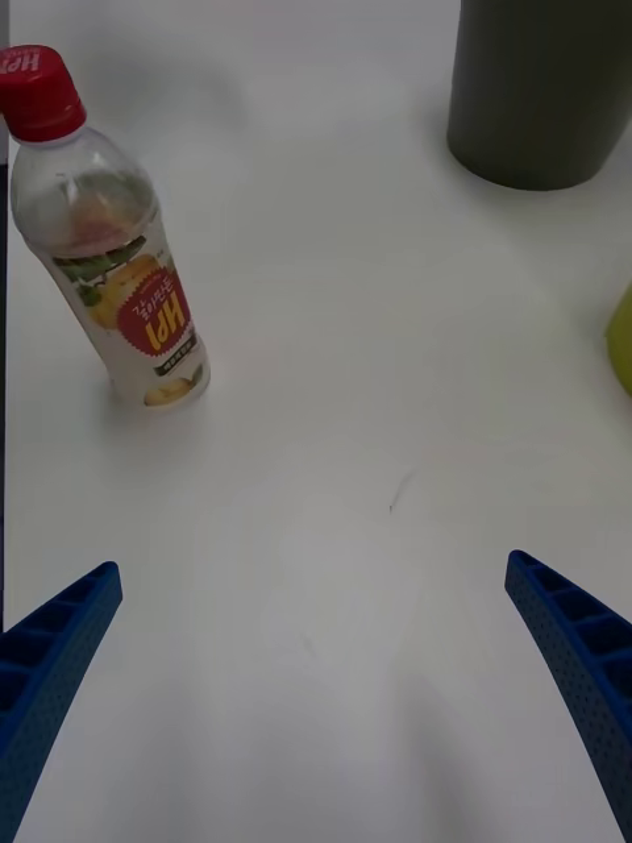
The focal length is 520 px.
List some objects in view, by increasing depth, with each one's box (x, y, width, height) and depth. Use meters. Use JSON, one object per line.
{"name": "plastic bottle", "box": [0, 45, 209, 363], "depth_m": 0.225}
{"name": "dark gray cup", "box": [448, 0, 184, 190], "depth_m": 0.402}

